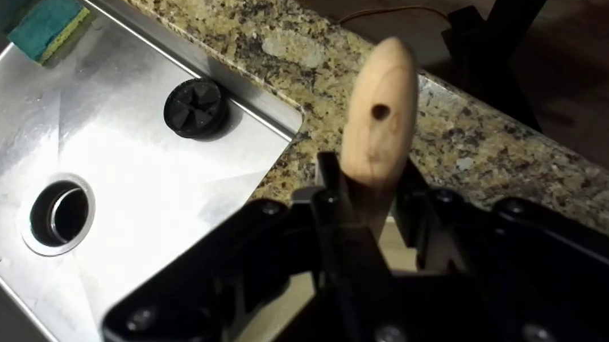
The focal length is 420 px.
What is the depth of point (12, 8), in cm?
63.0
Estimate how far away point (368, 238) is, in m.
0.101
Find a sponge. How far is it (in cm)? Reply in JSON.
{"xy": [49, 25], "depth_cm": 62.9}
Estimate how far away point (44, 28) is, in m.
0.628
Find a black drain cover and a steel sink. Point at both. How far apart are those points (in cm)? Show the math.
Black drain cover: at (195, 107), depth ≈ 54.5 cm
Steel sink: at (140, 182), depth ≈ 56.4 cm
Gap across the image ≈ 12.7 cm
Depth gap = 56.4 - 54.5 = 1.9 cm
Distance = sqrt(gap across the image^2 + depth gap^2) = sqrt(12.7^2 + 1.9^2) = 12.8 cm
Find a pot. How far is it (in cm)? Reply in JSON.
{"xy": [277, 312], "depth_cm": 30.6}
